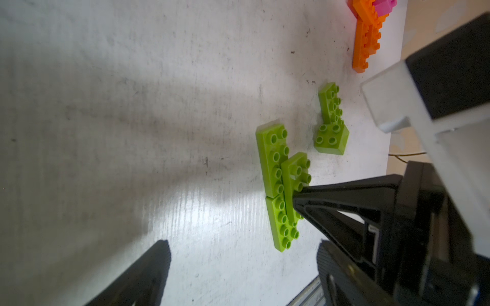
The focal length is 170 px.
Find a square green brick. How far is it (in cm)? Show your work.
Position in the image: (332, 135)
Opposite edges: (329, 153), (333, 124)
Apparent span = √((333 − 329)² + (153 − 124)²) = 29 px
Actual span ≈ 3.5 cm
Depth = focal length × actual span ÷ apparent span = 170 × 3.5 ÷ 29 = 20.5 cm
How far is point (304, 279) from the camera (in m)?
0.248
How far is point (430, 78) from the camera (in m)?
0.074
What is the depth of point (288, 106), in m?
0.182
